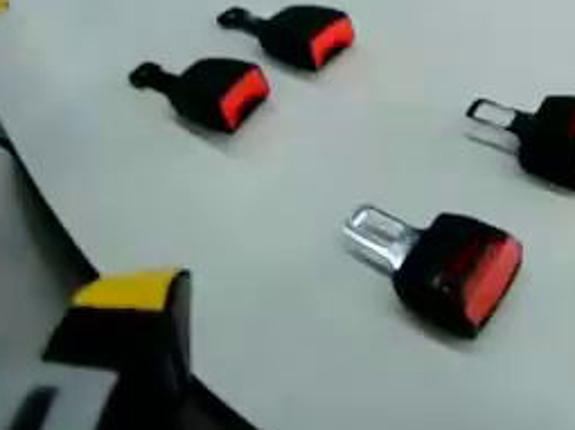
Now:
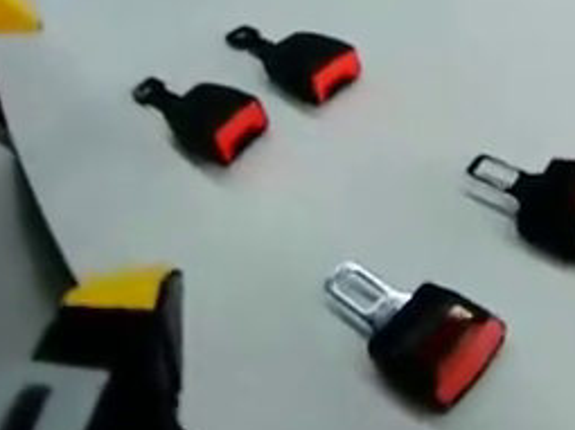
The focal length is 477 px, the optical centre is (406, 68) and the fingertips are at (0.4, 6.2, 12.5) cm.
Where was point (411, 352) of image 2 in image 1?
[434, 281]
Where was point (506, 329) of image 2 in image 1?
[522, 250]
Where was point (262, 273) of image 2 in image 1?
[278, 227]
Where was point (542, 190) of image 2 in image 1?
[539, 127]
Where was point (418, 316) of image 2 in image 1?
[437, 246]
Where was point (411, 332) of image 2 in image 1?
[432, 261]
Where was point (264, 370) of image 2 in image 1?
[289, 318]
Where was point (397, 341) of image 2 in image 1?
[420, 272]
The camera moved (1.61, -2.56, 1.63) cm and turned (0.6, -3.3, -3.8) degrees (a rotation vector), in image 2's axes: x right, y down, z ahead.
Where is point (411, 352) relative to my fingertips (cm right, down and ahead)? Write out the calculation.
Same point in image 1: (434, 281)
Lens distortion: too large to triangulate
Depth ≈ 17.5 cm
Right of the camera ≈ 0.2 cm
Down from the camera ≈ 12.0 cm
Offset = (right, down, depth) - fingertips = (0.2, 12.0, 17.5) - (0.4, 6.2, 12.5) = (-0.2, 5.8, 5.0) cm
Would the fingertips close on that exact spot? no
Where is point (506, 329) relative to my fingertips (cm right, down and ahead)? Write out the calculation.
Same point in image 1: (522, 250)
Lens distortion: too large to triangulate
Depth ≈ 19.0 cm
Right of the camera ≈ 4.5 cm
Down from the camera ≈ 11.9 cm
Offset = (right, down, depth) - fingertips = (4.5, 11.9, 19.0) - (0.4, 6.2, 12.5) = (4.1, 5.7, 6.5) cm
Would the fingertips close on that exact spot? no
